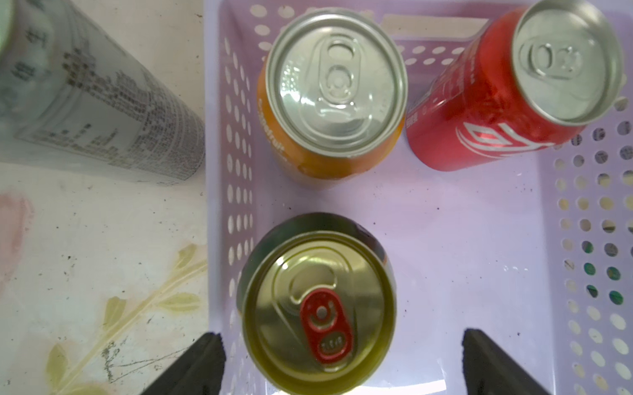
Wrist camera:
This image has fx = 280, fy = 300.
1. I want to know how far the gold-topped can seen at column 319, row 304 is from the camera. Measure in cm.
I'd say 10.3 centimetres.
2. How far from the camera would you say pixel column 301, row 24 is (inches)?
Maybe 4.2 inches.
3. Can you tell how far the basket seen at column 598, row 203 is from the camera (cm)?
Approximately 17.9 centimetres.
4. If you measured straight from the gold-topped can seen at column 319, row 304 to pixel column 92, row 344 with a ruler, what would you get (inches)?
7.7 inches or so.
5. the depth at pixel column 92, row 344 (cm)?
Somewhere near 21.0 centimetres.
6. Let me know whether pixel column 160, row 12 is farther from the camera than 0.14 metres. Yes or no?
Yes.
